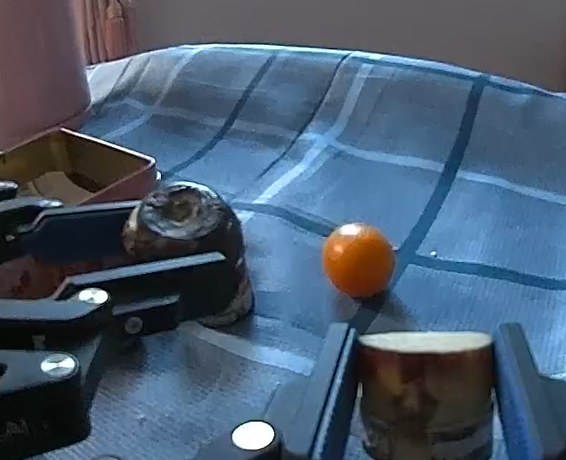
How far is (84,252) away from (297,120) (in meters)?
0.297

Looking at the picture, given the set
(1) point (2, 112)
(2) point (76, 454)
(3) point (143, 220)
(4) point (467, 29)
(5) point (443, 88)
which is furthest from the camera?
(4) point (467, 29)

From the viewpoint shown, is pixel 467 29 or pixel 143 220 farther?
pixel 467 29

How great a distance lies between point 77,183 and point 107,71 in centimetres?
28.1

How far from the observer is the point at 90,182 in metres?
0.386

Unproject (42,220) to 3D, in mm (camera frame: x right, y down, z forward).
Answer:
(-82, -2, 158)

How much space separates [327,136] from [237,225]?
0.853 ft

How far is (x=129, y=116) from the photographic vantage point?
50.6 cm

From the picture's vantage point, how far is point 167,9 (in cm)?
120.1

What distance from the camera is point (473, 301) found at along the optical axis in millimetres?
243

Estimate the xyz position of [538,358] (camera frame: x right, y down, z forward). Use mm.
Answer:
(111, 59, 202)

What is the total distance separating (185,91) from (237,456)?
18.39 inches

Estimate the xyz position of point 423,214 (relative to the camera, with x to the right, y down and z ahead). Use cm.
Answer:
(9.1, -1.0, 32.2)

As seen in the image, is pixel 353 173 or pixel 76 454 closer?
pixel 76 454

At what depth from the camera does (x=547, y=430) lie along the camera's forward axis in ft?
0.235

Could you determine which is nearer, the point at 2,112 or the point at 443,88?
the point at 443,88

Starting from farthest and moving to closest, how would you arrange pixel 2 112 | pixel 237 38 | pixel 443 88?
1. pixel 237 38
2. pixel 2 112
3. pixel 443 88

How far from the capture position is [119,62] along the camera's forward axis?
24.02 inches

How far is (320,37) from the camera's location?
1.447 m

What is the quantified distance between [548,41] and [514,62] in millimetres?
259

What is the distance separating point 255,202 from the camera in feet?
1.117

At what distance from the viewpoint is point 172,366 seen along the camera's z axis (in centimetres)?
22.4
